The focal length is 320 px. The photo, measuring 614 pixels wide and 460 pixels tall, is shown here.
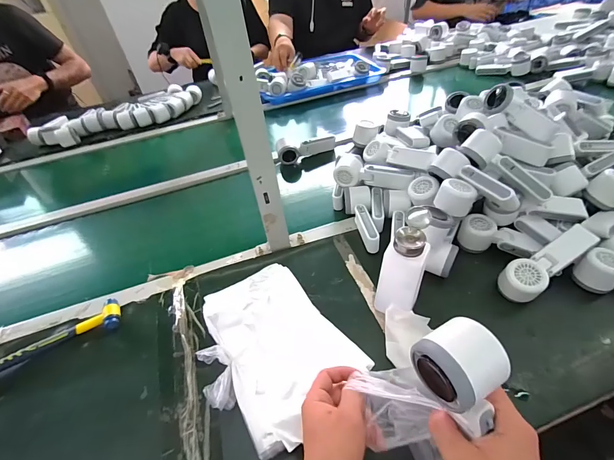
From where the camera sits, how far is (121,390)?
48.3 centimetres

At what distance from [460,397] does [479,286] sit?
0.364m

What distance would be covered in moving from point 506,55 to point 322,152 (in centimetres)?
83.5

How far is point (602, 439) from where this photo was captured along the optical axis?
1.093 meters

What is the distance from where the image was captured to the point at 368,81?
3.940 feet

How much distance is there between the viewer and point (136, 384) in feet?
1.595

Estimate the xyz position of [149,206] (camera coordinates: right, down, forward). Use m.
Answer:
(-0.459, -0.069, 0.939)

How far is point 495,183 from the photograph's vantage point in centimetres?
50.6

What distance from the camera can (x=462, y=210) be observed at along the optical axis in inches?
21.36

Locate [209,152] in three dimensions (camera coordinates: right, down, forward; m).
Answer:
(-0.336, -0.266, 1.101)

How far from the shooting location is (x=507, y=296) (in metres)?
0.512

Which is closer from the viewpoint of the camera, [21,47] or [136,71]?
[21,47]

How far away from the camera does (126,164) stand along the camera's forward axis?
5.439ft

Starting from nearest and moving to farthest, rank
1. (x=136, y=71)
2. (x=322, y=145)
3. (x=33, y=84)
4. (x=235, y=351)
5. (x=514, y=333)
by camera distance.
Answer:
(x=235, y=351), (x=514, y=333), (x=322, y=145), (x=33, y=84), (x=136, y=71)

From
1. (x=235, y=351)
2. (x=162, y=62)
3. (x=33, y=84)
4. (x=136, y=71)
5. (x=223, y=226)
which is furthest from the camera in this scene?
(x=136, y=71)

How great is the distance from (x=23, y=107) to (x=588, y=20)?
7.205 ft

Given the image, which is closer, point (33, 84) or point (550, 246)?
point (550, 246)

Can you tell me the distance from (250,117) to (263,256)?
0.275m

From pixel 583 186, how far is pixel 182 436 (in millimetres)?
775

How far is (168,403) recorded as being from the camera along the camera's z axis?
461 mm

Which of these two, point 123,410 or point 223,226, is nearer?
point 123,410

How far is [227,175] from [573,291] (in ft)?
2.659

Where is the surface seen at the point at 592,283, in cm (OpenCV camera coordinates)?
(46.0, 8.6, 51.7)
